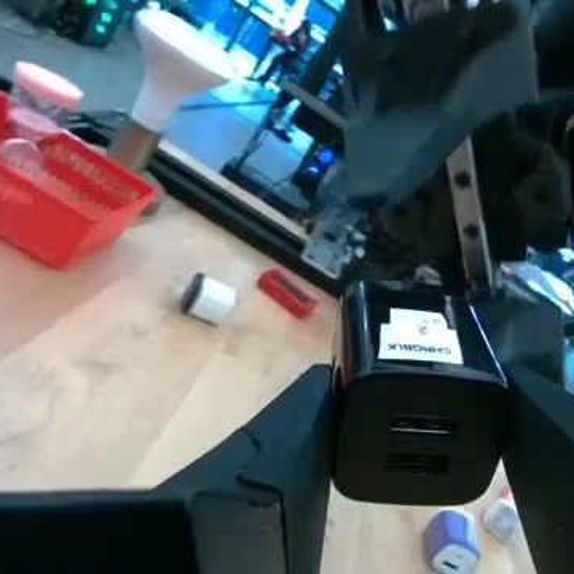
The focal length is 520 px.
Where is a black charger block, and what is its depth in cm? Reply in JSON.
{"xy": [418, 397], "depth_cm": 9.0}
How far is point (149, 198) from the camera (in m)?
0.42
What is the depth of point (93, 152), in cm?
42.4
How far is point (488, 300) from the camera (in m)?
0.20
